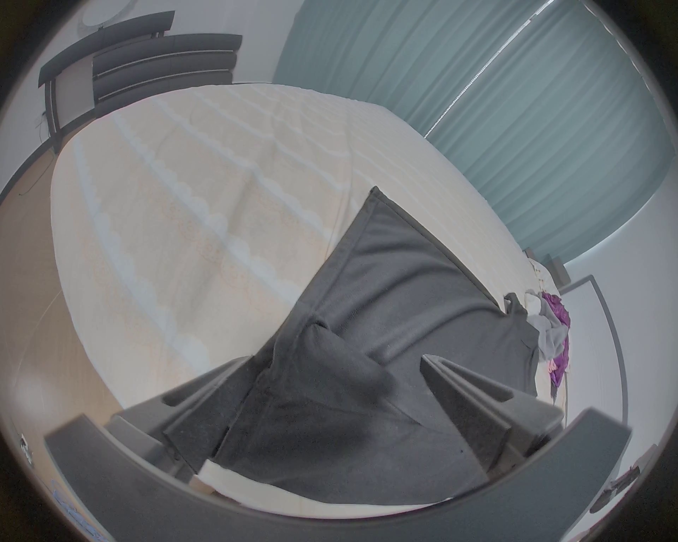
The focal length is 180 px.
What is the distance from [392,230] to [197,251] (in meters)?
0.21

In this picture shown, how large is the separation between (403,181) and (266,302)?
35.0 cm

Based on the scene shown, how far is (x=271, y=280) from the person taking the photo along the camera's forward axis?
0.455 ft

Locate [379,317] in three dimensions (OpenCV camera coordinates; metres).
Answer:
(0.037, 0.042, 0.160)

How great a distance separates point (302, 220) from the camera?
17.8 cm

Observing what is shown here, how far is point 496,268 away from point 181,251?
635mm

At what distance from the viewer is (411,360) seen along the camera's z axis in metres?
0.15

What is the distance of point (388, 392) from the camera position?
0.408ft

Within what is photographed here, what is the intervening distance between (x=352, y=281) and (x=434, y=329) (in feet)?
0.37

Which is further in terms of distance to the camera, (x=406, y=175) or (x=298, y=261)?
(x=406, y=175)

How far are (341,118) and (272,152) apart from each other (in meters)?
0.31

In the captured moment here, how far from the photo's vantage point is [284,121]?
264mm

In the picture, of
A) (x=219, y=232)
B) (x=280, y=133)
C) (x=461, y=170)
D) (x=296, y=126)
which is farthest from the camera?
(x=461, y=170)

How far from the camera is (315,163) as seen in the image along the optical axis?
0.23 m

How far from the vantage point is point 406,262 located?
0.694 ft

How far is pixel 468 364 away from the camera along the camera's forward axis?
0.19 metres

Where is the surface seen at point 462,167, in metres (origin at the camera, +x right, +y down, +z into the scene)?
(0.945, -0.789, 1.120)

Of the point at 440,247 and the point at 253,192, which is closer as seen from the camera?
the point at 253,192

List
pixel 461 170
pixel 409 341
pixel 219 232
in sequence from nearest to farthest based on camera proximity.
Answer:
1. pixel 219 232
2. pixel 409 341
3. pixel 461 170

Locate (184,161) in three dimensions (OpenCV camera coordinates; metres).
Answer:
(-0.167, -0.119, 0.143)

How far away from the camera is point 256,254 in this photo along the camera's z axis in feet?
0.46

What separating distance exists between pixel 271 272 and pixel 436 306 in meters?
0.19

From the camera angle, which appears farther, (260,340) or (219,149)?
(219,149)
